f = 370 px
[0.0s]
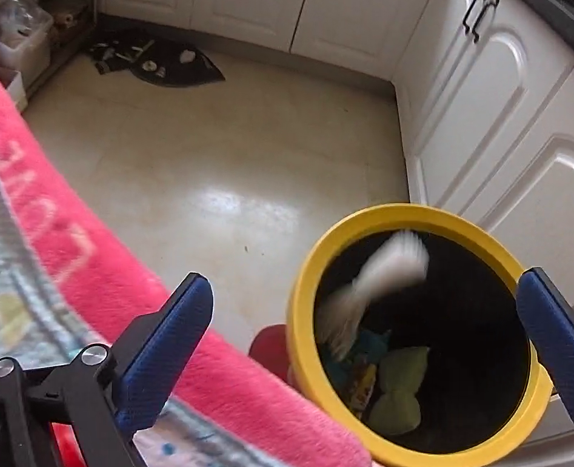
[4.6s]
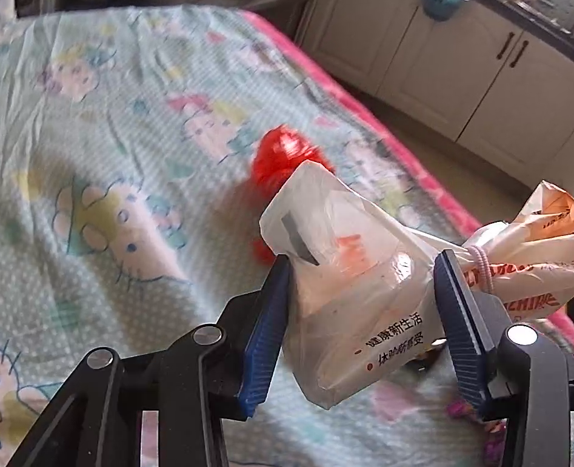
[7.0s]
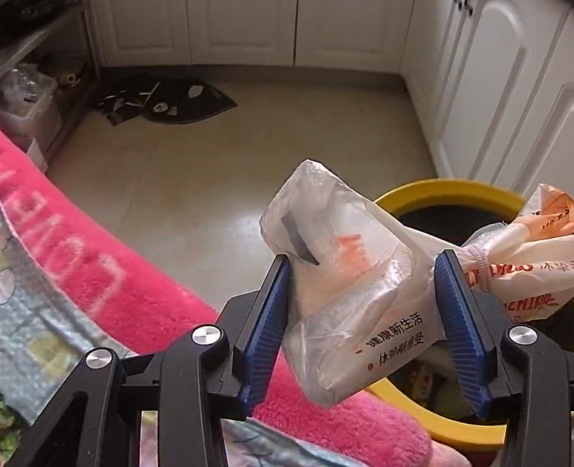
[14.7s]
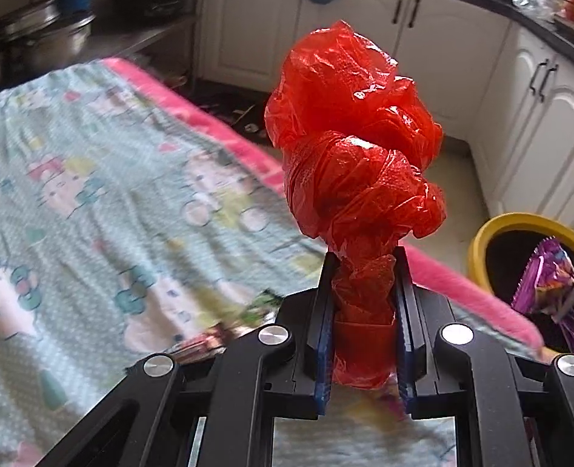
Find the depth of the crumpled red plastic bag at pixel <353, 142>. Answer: 10.3cm
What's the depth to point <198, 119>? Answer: 48.1cm
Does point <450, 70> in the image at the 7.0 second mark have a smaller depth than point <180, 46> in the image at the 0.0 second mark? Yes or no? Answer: Yes
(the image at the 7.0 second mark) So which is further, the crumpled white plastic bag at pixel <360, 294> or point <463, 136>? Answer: Point <463, 136>
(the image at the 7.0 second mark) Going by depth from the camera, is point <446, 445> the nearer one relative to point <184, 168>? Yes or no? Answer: Yes
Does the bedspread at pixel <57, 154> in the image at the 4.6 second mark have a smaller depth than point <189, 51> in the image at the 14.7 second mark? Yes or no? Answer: Yes
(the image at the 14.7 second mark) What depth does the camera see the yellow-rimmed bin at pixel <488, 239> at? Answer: 45.1cm
